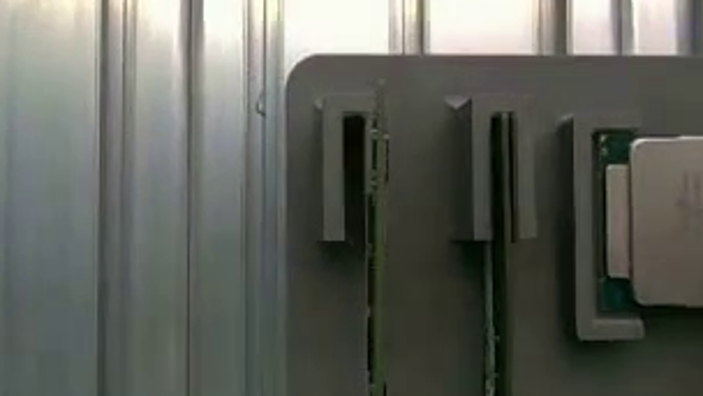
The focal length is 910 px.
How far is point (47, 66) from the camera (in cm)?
24.7
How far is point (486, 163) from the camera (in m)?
0.22
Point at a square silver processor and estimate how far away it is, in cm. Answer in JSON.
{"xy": [694, 239], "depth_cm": 23.0}
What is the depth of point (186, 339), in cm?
24.7
